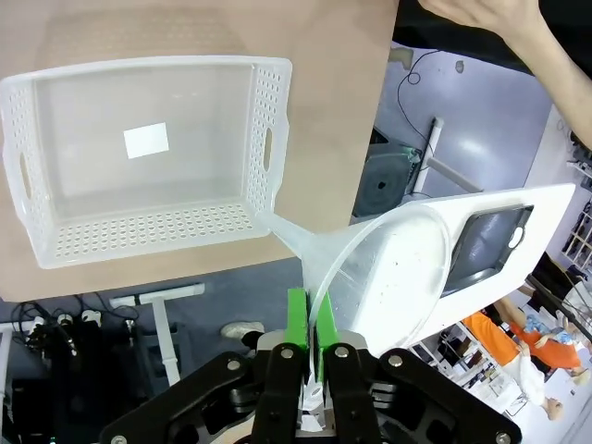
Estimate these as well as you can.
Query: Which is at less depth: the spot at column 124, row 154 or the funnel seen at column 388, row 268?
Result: The funnel seen at column 388, row 268.
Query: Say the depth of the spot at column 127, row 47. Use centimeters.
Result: Approximately 29.0 centimeters.
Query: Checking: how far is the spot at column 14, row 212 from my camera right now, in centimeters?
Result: Approximately 31.3 centimeters.
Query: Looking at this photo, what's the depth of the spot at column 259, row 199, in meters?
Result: Approximately 0.419 meters.
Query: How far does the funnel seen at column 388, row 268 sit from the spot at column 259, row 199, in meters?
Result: Approximately 0.273 meters.
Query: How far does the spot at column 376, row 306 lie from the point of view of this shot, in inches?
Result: Approximately 7.0 inches.
